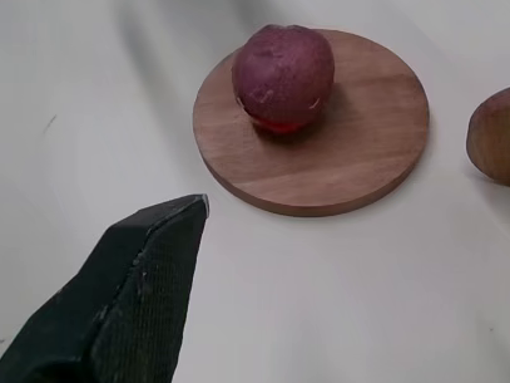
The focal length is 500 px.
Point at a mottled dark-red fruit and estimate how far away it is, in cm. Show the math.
Pixel: (285, 63)
Edge pixels: (283, 26), (283, 132)
Span in the image = 132 − 26 = 106 px
True span ≈ 5.6 cm
Depth = focal length × true span ÷ span in the image = 500 × 5.6 ÷ 106 = 26.4 cm
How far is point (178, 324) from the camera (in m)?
0.084
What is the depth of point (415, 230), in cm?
26.6
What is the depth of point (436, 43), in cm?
35.3
